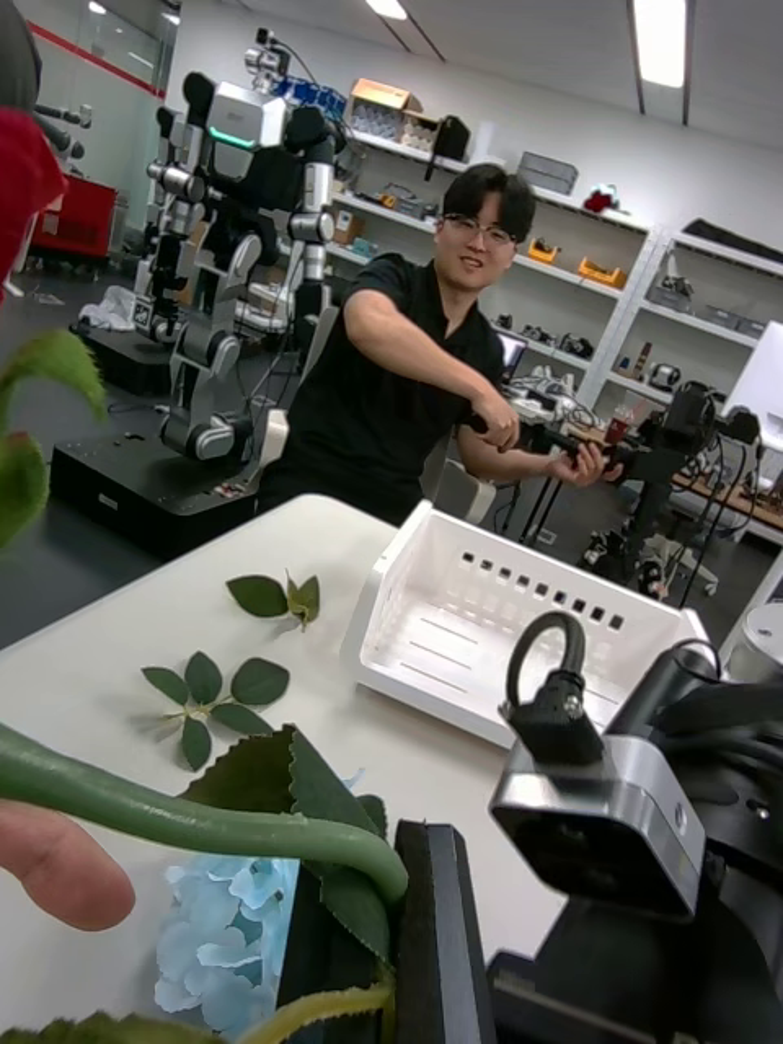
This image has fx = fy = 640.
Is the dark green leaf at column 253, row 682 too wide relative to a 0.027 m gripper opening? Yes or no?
Yes
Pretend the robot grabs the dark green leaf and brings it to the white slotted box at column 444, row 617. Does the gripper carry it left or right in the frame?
right
